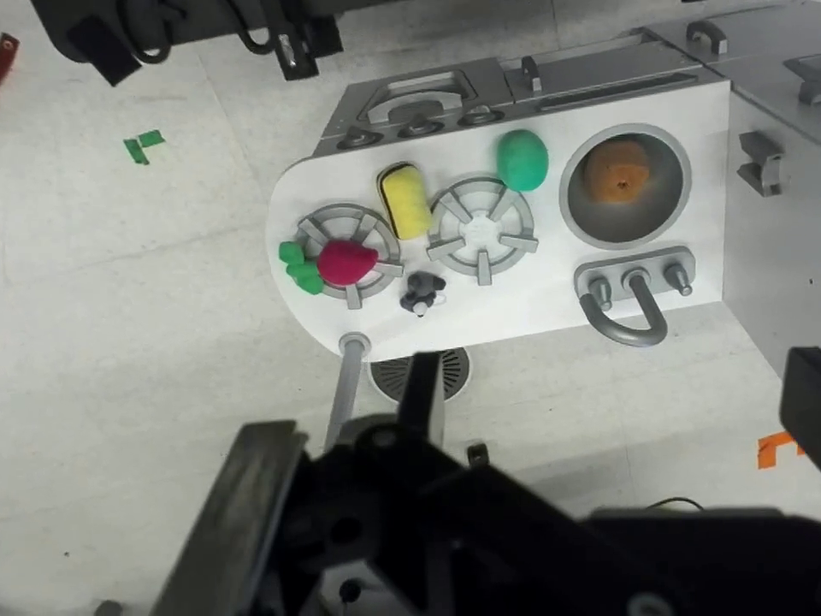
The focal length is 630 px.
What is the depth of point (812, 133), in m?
0.58
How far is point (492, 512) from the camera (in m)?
0.09
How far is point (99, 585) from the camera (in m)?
1.83
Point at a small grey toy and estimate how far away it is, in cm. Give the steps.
Position in the image: (421, 293)
Edge pixels: (411, 311), (430, 273)
Size in pixels = sqrt((430 - 411)^2 + (311 - 273)^2) = 42 px
Real size ≈ 5.6 cm
Depth = focal length * real size / size in pixels = 630 * 5.6 / 42 = 84.0 cm
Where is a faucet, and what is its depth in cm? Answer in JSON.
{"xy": [637, 283], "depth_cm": 84.0}
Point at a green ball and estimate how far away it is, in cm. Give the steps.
Position in the image: (522, 159)
Edge pixels: (522, 129), (522, 192)
Size in pixels = 192 - 129 = 63 px
Real size ≈ 7.0 cm
Depth = focal length * real size / size in pixels = 630 * 7.0 / 63 = 70.0 cm
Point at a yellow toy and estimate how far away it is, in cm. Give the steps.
Position in the image: (406, 203)
Edge pixels: (397, 167), (415, 238)
Size in pixels = sqrt((415 - 397)^2 + (238 - 167)^2) = 73 px
Real size ≈ 8.6 cm
Depth = focal length * real size / size in pixels = 630 * 8.6 / 73 = 74.2 cm
